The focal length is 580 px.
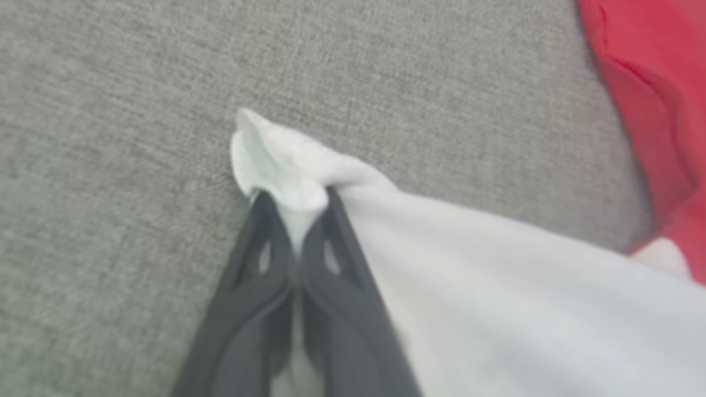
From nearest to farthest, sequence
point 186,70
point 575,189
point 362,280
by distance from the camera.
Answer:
point 362,280 < point 186,70 < point 575,189

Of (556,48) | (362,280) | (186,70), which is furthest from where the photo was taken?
(556,48)

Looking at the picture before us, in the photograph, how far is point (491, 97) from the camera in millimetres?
138

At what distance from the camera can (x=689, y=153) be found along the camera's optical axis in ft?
0.468

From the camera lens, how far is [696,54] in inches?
6.84

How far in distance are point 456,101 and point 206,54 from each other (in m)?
0.058

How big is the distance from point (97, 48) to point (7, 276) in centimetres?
4.8

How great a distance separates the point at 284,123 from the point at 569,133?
0.072 m

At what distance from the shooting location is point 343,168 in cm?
10.4

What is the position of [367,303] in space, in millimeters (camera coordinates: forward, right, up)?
(78, 2, -14)

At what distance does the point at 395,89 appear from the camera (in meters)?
0.128

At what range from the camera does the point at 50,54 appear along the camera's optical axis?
0.335 feet

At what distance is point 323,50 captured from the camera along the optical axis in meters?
0.127

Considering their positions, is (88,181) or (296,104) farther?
(296,104)

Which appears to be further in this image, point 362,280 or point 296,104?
point 296,104

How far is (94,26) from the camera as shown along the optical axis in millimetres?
108

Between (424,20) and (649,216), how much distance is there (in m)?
0.072

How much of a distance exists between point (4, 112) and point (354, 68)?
0.233 feet

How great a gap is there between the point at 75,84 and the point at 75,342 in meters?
0.048

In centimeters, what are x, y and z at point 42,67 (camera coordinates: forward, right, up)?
(10.0, -5.8, 2.4)

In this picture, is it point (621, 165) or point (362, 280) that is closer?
point (362, 280)

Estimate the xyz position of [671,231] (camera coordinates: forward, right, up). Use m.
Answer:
(0.132, 0.072, -0.007)

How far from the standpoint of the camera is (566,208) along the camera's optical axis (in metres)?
0.128
